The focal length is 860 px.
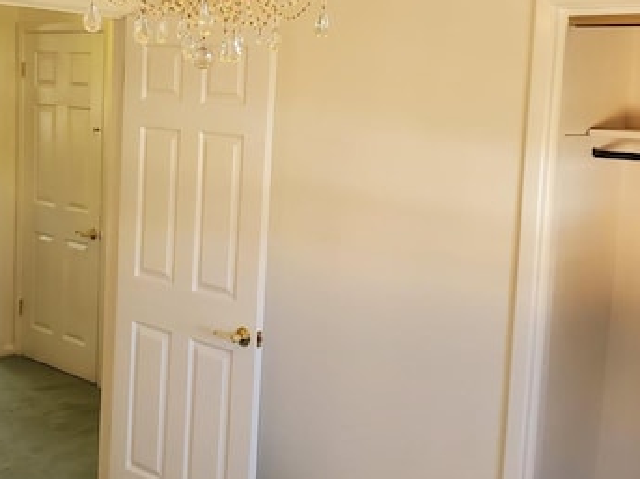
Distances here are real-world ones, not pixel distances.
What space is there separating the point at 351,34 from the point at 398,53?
0.66 feet

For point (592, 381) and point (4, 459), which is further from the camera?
point (4, 459)

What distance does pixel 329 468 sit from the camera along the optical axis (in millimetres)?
3245

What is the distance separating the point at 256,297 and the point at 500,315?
828mm

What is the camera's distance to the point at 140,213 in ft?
10.8

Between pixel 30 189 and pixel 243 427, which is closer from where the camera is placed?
pixel 243 427

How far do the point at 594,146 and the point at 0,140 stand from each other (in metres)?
3.56

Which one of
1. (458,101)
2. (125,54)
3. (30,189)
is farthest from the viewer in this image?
(30,189)

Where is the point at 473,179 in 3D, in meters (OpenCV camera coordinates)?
(0.48, -0.19, 2.80)

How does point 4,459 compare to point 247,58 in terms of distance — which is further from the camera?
point 4,459

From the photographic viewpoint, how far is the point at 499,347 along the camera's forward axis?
2827 mm

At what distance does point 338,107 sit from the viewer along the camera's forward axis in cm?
306

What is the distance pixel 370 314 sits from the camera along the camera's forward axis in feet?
10.0

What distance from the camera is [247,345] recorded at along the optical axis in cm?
308

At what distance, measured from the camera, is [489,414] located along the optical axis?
2869mm

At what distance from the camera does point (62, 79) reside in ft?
15.9

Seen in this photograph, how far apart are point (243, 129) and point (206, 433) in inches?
45.1

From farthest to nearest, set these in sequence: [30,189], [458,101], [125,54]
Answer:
[30,189] → [125,54] → [458,101]

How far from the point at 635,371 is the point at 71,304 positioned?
10.2ft

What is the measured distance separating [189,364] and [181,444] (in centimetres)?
32

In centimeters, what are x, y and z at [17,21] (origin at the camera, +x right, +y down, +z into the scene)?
(-181, -131, 496)

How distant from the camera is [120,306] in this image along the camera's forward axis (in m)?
3.43

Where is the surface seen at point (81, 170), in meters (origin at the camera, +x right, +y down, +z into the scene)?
(-1.38, -0.40, 4.85)
